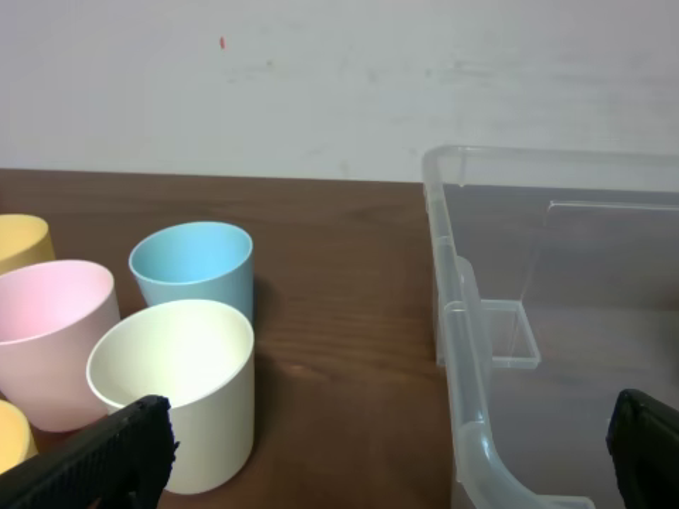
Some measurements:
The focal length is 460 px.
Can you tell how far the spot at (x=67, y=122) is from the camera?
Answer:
606 mm.
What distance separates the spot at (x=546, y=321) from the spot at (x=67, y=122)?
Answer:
607 mm.
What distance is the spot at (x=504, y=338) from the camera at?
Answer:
341 mm.
